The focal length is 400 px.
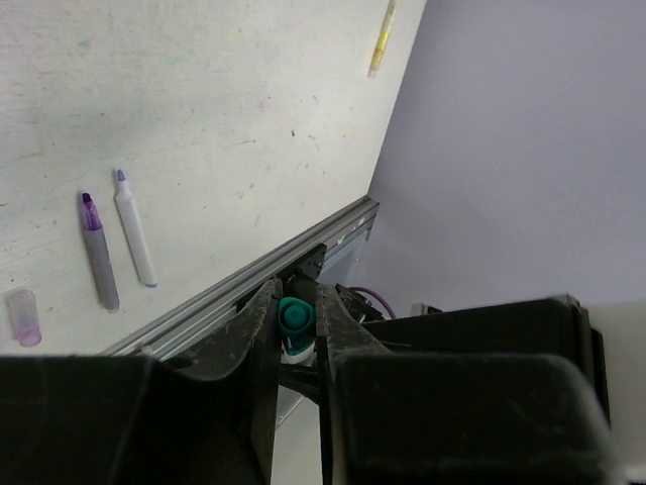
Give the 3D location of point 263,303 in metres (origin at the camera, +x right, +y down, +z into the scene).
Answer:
(-0.015, 0.017, 0.118)

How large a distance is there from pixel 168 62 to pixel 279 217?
244mm

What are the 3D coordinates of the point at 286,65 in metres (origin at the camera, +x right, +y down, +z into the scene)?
(-0.026, -0.164, 0.357)

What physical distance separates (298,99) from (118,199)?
0.209 meters

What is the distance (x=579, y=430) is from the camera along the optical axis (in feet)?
0.099

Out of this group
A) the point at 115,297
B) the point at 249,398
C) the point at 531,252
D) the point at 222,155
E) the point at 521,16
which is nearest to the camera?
the point at 249,398

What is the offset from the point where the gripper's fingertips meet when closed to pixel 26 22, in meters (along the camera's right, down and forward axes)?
(-0.130, -0.121, 0.035)

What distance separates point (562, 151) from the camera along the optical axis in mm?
575

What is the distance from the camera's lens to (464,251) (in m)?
0.721

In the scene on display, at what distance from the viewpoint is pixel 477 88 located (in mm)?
598

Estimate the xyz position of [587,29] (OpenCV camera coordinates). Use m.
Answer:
(0.351, -0.279, 0.505)

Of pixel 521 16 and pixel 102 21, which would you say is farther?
pixel 521 16

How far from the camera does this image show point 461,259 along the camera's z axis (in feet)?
2.400

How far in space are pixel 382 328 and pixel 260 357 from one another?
0.094 m

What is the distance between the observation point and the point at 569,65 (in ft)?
1.737

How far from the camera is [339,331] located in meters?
0.095

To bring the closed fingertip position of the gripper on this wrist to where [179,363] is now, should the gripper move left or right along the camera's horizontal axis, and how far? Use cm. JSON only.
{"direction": "left", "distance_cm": 2.0}

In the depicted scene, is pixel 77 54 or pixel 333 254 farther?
pixel 333 254

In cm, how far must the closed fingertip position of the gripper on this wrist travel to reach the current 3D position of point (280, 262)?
39.0

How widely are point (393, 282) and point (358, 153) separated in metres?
0.342

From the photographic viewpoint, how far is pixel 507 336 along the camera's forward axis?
145mm

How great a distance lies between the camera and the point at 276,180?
1.422ft

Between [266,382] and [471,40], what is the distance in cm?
63.3

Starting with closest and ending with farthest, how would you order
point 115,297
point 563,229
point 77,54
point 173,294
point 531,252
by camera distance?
point 77,54
point 115,297
point 173,294
point 563,229
point 531,252

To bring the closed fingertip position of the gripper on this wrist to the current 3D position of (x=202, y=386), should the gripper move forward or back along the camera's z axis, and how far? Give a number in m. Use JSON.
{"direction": "back", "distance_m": 0.106}

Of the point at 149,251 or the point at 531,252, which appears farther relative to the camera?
the point at 531,252

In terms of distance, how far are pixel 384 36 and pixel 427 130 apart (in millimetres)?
219
